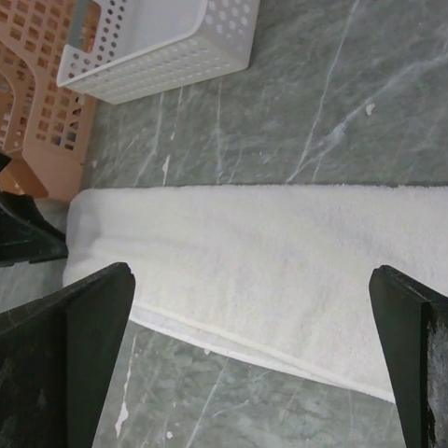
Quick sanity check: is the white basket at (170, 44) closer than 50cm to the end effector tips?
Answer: yes
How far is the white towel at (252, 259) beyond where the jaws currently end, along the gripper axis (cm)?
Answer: 13.5cm
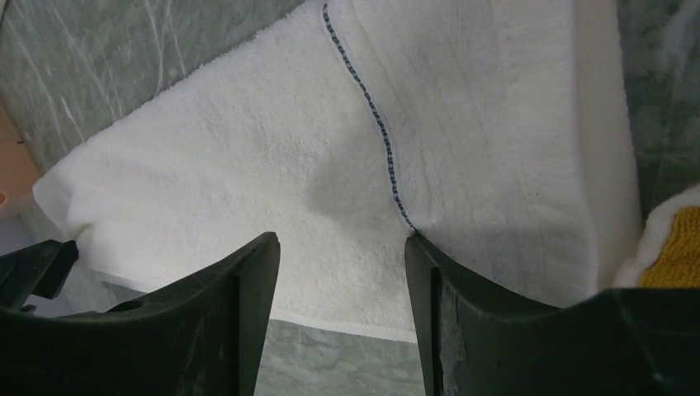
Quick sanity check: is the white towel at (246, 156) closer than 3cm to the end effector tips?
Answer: no
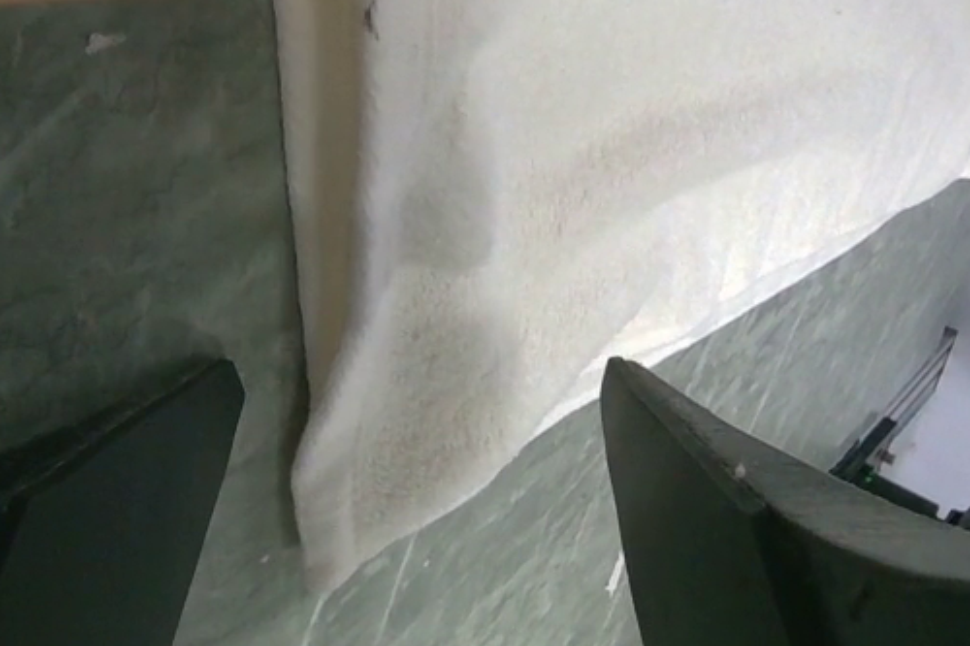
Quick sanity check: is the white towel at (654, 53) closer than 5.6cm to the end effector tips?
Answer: no
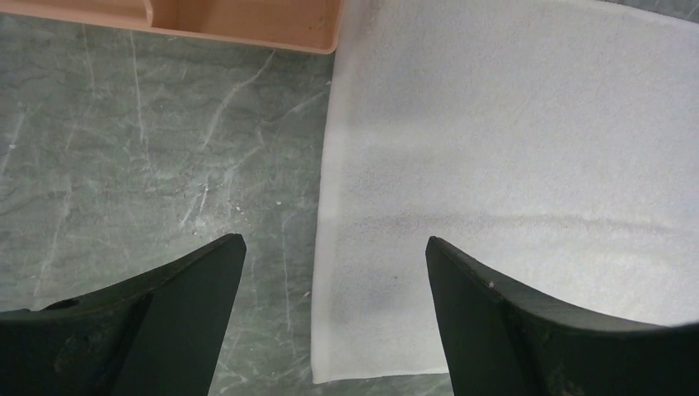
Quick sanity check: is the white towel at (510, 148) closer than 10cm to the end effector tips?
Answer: no
